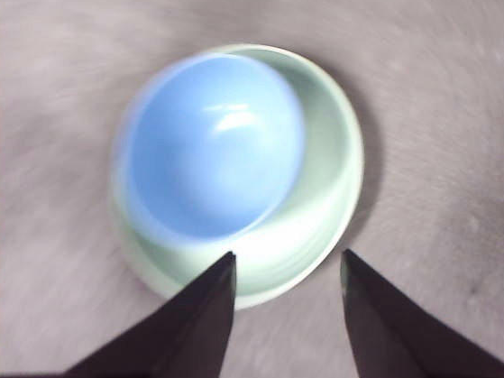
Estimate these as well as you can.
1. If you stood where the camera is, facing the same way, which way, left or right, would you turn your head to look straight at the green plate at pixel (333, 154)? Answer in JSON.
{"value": "right"}
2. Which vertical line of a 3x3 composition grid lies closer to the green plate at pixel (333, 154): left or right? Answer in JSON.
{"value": "right"}
